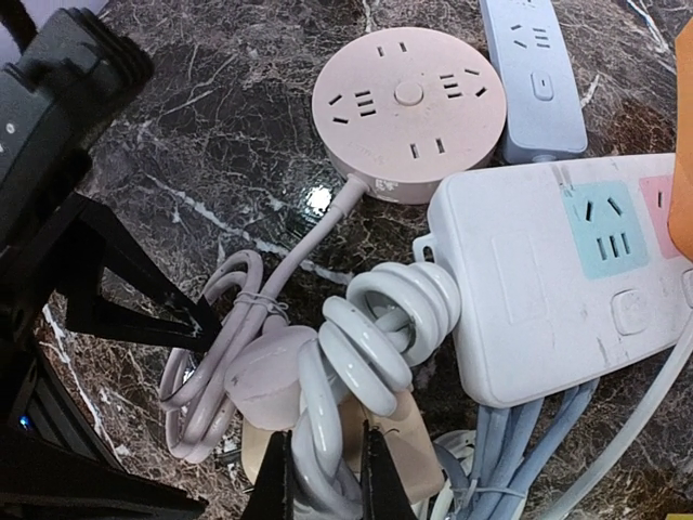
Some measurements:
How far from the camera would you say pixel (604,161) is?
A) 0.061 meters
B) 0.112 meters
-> B) 0.112 meters
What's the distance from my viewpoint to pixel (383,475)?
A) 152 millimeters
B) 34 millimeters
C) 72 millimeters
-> C) 72 millimeters
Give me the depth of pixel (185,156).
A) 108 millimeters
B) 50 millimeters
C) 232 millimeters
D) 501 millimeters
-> C) 232 millimeters
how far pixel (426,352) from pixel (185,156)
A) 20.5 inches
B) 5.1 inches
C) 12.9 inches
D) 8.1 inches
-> D) 8.1 inches
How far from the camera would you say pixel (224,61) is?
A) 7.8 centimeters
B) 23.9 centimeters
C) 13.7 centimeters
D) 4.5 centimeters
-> B) 23.9 centimeters
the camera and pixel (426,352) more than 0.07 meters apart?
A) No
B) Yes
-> B) Yes
